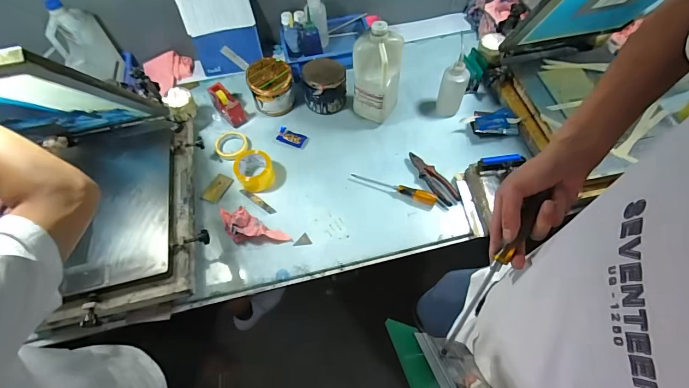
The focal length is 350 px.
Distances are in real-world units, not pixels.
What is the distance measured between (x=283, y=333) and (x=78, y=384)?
97.6 centimetres

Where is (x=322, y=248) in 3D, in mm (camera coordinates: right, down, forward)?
(-56, 142, 902)

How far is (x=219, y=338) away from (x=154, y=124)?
900 millimetres

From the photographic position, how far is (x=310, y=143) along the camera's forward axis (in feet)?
3.539

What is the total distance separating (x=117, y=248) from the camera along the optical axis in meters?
0.825

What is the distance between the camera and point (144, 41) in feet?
4.590

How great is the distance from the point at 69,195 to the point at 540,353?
0.611 metres

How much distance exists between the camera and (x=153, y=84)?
3.424ft

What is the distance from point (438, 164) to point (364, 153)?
222 millimetres

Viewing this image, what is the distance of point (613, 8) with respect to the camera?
3.001ft

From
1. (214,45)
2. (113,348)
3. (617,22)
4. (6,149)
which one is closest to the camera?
(6,149)

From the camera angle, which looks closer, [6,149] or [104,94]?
[6,149]

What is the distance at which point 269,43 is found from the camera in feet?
4.271

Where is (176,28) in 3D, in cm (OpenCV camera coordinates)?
(-67.1, -66.0, 140.7)

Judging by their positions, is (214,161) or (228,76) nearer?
(214,161)

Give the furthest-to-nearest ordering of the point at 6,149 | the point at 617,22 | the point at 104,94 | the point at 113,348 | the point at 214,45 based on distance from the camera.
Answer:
the point at 214,45 → the point at 617,22 → the point at 113,348 → the point at 104,94 → the point at 6,149

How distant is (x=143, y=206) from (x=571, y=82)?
1.224 meters

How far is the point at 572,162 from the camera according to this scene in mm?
414

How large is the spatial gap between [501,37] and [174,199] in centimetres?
108.9

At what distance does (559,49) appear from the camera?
3.879 ft

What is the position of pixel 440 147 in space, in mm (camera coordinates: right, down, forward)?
(289, -140, 1052)

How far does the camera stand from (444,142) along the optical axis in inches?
41.70

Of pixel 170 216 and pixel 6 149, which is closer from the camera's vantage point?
pixel 6 149
